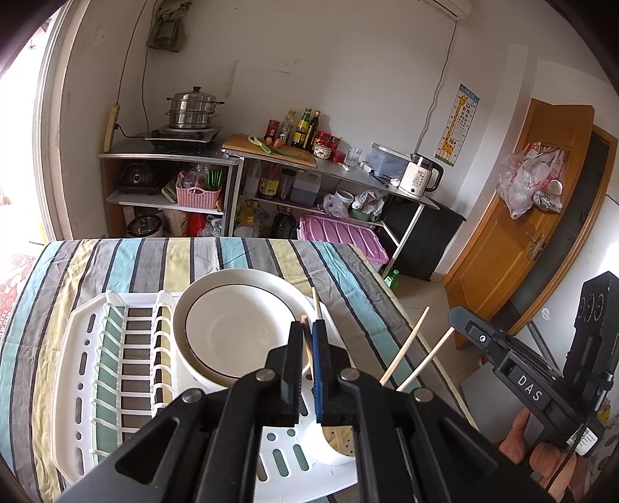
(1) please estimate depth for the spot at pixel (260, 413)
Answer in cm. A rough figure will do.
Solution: 6
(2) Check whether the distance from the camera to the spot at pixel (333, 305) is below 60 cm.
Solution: yes
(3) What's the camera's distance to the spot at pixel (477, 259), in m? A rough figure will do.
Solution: 1.56
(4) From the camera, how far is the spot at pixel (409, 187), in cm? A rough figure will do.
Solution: 116
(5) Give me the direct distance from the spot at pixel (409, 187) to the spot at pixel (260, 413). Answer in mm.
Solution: 1323
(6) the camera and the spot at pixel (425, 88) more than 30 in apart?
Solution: yes
